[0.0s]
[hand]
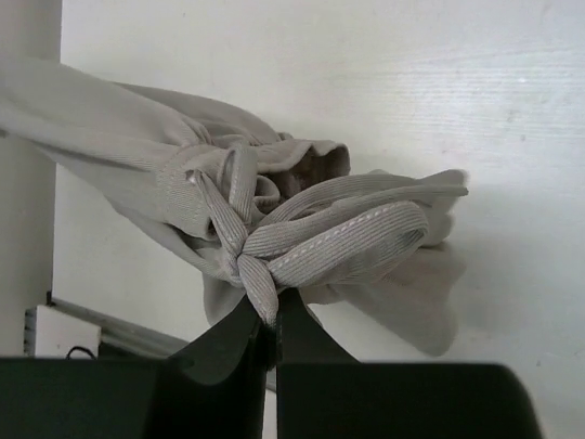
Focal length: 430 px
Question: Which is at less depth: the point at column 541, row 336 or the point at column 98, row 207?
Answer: point at column 541, row 336

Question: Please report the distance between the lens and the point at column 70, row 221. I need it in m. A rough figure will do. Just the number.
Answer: 0.79

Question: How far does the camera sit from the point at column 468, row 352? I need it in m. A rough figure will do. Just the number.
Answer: 0.45

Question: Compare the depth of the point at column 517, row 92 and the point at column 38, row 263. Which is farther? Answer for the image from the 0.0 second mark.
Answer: point at column 38, row 263

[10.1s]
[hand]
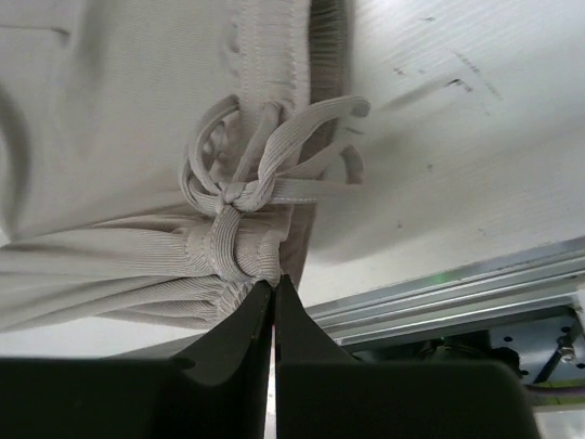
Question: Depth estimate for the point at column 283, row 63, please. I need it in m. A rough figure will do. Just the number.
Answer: 0.22

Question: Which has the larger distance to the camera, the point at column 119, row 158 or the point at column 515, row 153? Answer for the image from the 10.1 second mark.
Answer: point at column 119, row 158

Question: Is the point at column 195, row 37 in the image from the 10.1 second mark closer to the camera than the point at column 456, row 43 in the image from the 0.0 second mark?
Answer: yep

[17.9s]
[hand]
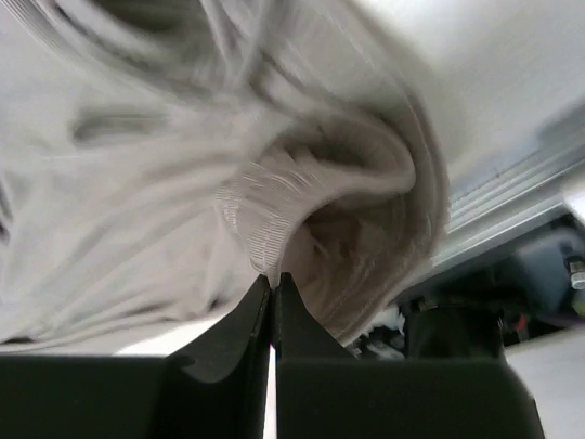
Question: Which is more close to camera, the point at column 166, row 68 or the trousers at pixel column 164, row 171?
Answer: point at column 166, row 68

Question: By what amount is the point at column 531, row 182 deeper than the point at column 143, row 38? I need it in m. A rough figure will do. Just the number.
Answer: 0.04

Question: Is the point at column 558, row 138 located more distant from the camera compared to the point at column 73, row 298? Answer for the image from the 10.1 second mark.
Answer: nope

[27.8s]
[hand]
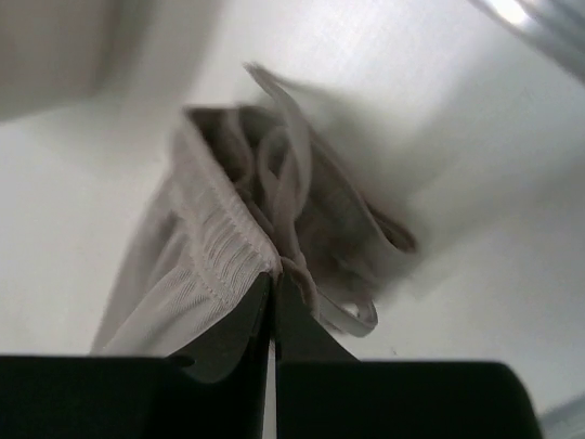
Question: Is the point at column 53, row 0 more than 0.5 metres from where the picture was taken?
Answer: nope

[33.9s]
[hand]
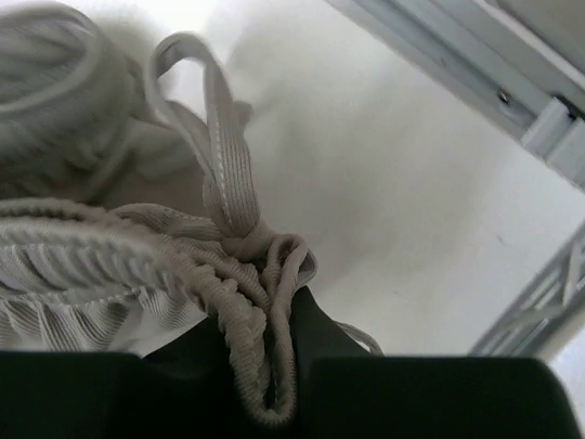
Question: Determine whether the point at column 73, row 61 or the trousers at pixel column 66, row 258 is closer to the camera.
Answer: trousers at pixel column 66, row 258

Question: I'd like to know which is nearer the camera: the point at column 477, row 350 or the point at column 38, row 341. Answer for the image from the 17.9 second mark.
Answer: point at column 477, row 350

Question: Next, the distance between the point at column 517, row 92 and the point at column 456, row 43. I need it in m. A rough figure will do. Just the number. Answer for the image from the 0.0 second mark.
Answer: 0.08

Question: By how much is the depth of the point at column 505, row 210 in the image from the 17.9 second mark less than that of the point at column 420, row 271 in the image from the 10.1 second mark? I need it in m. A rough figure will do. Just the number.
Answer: 0.09

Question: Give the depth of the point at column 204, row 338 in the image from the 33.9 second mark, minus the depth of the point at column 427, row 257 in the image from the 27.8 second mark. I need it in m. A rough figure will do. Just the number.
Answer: -0.16

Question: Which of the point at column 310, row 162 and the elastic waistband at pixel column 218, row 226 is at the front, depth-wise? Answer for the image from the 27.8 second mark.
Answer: elastic waistband at pixel column 218, row 226

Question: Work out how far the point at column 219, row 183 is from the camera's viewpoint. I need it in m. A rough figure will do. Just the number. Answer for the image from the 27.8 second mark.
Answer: 0.19

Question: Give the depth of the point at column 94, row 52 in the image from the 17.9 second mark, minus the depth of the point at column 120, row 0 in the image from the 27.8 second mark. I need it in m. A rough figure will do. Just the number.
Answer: -0.08

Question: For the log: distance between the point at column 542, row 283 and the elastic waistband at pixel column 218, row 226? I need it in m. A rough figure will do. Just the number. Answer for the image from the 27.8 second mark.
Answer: 0.17

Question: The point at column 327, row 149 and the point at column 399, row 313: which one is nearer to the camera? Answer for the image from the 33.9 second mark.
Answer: point at column 327, row 149

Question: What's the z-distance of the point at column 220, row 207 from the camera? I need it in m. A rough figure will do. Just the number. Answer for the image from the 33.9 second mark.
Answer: 0.13

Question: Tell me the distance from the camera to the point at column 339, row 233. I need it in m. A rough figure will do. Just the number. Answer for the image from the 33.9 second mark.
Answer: 0.21

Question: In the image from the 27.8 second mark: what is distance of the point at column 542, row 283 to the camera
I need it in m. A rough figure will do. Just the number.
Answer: 0.22

